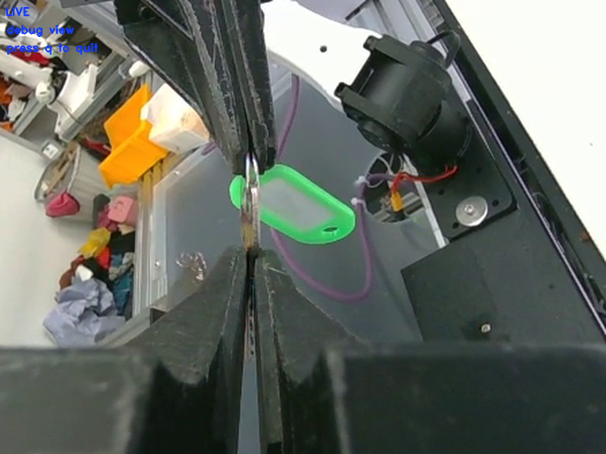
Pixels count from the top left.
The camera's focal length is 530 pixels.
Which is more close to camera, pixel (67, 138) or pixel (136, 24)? pixel (136, 24)
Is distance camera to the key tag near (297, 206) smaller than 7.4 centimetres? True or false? false
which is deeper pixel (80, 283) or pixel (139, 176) pixel (80, 283)
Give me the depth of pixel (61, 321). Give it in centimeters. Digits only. 227.7
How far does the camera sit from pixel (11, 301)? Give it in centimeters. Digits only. 227.6
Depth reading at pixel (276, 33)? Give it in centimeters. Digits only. 45.5
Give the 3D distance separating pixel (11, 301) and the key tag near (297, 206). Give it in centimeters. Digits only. 250.9
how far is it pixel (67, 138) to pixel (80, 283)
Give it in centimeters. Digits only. 115.0
